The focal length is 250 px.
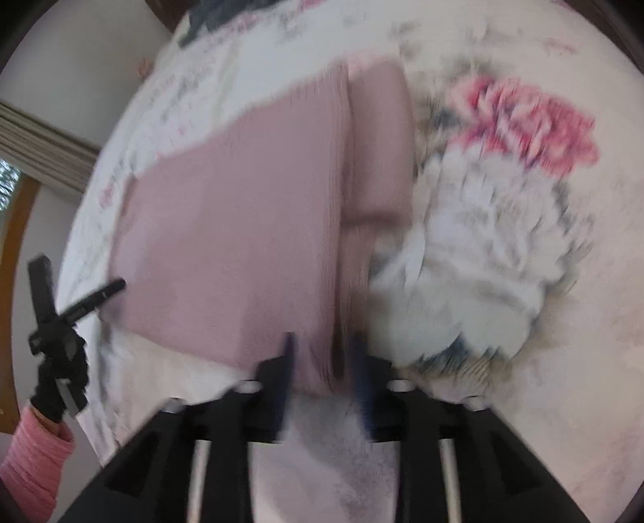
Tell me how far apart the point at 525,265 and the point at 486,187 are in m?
0.050

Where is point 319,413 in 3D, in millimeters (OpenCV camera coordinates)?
(-1, 87, 127)

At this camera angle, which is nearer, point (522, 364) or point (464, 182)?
point (522, 364)

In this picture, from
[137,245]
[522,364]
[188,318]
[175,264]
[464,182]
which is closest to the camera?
[522,364]

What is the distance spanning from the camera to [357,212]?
0.148 m

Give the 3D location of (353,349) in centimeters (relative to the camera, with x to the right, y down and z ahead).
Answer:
(1.3, 3.7, 10.1)

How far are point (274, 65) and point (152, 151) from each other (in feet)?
1.030

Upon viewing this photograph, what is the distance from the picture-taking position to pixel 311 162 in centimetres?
17.2

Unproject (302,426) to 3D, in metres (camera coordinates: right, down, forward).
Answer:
(-0.012, 0.098, 0.128)

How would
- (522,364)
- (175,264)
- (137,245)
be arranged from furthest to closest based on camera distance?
1. (137,245)
2. (175,264)
3. (522,364)

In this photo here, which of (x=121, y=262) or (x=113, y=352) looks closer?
(x=113, y=352)

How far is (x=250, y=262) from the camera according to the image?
18.1 centimetres

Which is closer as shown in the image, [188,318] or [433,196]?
[433,196]

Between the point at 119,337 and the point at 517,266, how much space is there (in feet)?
1.444

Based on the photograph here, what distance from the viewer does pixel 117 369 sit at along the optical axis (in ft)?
0.816

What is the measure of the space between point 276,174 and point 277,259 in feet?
0.235

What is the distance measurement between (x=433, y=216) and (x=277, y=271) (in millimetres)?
103

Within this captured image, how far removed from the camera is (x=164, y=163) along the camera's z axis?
0.322m

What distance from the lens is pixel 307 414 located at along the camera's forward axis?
130 millimetres

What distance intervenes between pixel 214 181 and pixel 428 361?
0.248m

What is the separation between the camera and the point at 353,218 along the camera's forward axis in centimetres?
15.0

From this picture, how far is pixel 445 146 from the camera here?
0.459 feet

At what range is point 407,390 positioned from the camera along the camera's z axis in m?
0.073
